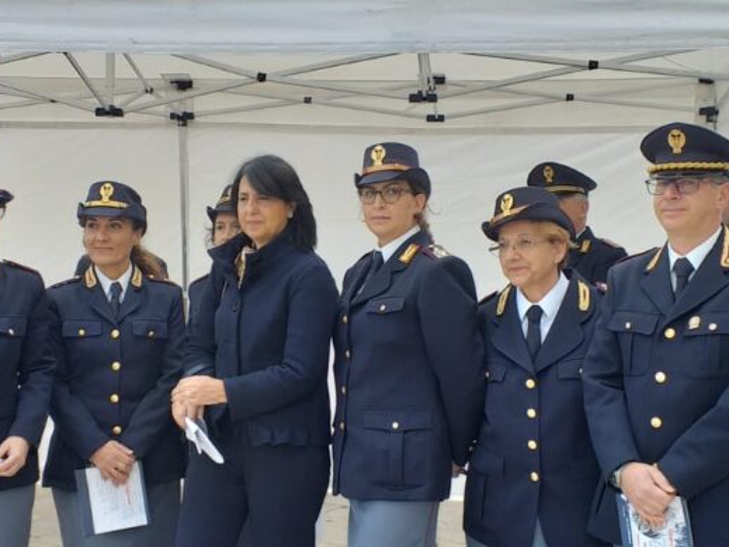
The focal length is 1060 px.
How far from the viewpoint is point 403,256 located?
3006 mm

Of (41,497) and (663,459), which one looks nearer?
(663,459)

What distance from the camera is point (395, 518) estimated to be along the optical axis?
288 cm

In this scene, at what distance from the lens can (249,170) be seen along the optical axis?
10.1ft

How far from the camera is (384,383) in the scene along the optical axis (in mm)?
2925

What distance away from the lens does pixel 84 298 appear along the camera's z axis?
341cm

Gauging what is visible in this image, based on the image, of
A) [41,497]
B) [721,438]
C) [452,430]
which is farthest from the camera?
[41,497]

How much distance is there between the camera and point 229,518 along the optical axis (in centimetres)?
302

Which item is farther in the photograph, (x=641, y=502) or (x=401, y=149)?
(x=401, y=149)

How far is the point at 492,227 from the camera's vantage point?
2.92m

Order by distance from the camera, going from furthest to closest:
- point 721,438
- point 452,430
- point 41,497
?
point 41,497 > point 452,430 > point 721,438

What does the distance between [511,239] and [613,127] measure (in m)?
4.57

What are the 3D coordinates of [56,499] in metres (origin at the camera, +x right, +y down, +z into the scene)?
(-1.01, 0.74, 3.41)

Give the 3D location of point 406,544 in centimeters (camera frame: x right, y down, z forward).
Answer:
(11, 74, 289)

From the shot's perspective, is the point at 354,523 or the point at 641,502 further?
the point at 354,523

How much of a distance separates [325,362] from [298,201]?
1.58 ft

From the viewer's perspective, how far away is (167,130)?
731 centimetres

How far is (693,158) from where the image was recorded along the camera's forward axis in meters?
2.66

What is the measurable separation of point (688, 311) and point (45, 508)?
5.35 m

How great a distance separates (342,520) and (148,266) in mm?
3475

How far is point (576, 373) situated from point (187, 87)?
4856 mm

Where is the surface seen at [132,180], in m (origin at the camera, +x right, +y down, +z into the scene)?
(-1.61, -0.65, 7.34)

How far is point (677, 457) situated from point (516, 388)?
0.47 metres
